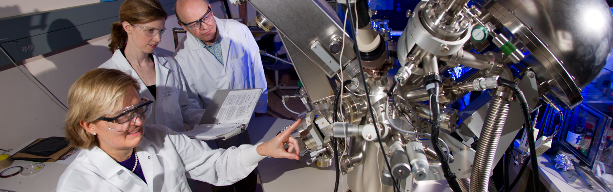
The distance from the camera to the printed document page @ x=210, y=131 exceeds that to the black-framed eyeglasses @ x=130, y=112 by 0.33 m.
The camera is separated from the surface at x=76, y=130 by 1.01 m.
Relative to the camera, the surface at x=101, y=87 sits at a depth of 0.98 m.
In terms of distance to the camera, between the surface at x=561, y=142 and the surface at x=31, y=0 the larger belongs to the surface at x=31, y=0.
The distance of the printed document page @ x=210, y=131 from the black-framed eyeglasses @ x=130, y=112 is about 0.37 m.
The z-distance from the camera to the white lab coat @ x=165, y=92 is 1.55 m.
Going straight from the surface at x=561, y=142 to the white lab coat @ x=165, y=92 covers 1.62 m.
